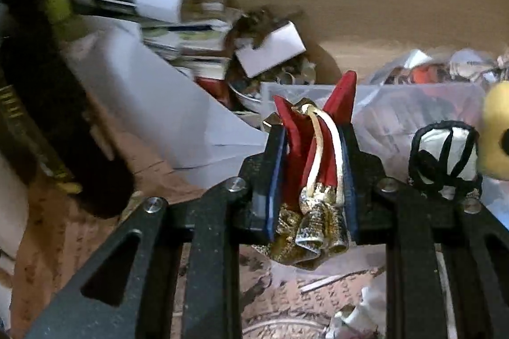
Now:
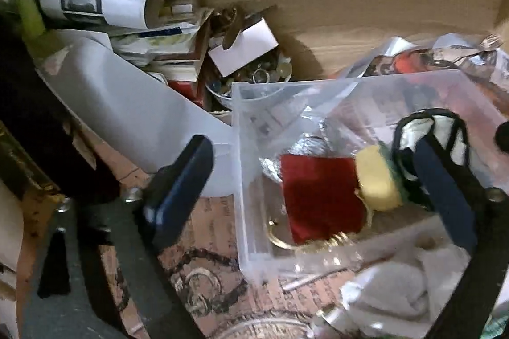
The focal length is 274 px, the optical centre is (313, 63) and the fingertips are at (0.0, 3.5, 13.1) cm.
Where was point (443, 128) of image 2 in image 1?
[459, 140]
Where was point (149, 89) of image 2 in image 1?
[176, 83]
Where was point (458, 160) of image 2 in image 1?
[470, 172]
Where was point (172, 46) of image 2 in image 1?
[202, 41]
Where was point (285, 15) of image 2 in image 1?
[311, 21]
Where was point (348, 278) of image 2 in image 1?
[367, 280]
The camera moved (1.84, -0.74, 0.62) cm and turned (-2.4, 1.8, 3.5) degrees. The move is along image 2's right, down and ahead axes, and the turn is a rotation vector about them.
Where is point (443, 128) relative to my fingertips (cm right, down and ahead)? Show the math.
Match in image 1: (459, 140)
Lens distortion: too large to triangulate
Depth by eye ~ 26.1 cm
Right of the camera ~ 13.8 cm
Down from the camera ~ 6.9 cm
From the fingertips = (right, down, depth) - fingertips = (13.8, 6.9, 26.1) - (0.0, 3.5, 13.1) = (13.8, 3.4, 13.0) cm
Would the fingertips close on that exact spot? no
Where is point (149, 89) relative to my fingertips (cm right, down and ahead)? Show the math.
Match in image 1: (176, 83)
Lens distortion: too large to triangulate
Depth by eye ~ 21.9 cm
Right of the camera ~ -15.0 cm
Down from the camera ~ 2.4 cm
From the fingertips = (right, down, depth) - fingertips = (-15.0, 2.4, 21.9) - (0.0, 3.5, 13.1) = (-15.0, -1.1, 8.8) cm
Would the fingertips close on that exact spot? no
